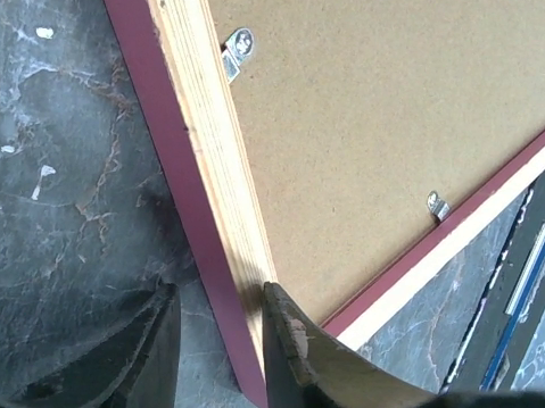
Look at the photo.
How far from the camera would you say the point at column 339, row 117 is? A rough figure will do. around 17 centimeters
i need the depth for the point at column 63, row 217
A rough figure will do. around 12 centimeters
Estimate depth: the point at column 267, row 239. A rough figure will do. around 16 centimeters
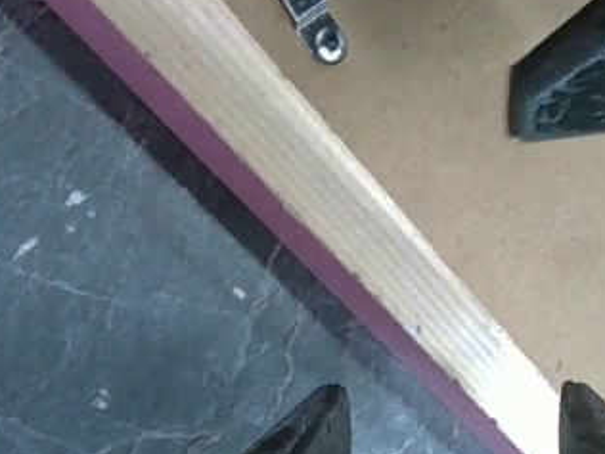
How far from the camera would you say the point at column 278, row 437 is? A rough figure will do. around 11 centimeters
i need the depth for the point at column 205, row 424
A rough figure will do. around 16 centimeters
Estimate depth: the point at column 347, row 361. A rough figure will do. around 17 centimeters
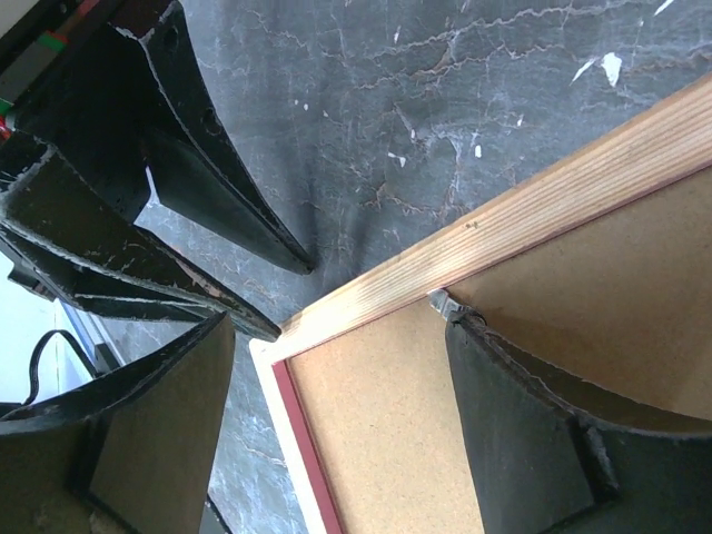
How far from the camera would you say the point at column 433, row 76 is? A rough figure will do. around 16 centimeters
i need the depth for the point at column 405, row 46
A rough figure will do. around 17 centimeters
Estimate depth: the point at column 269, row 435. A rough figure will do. around 27 centimeters
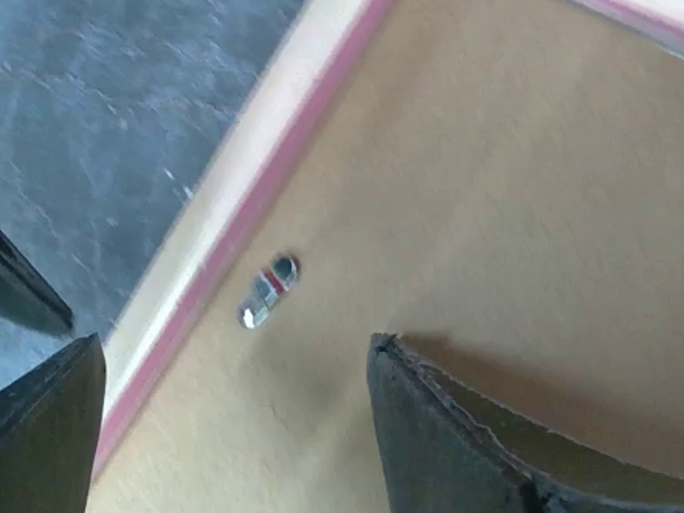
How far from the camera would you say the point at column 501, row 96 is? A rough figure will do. around 15 centimeters
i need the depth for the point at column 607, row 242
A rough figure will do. around 14 centimeters
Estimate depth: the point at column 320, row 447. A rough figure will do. around 16 centimeters
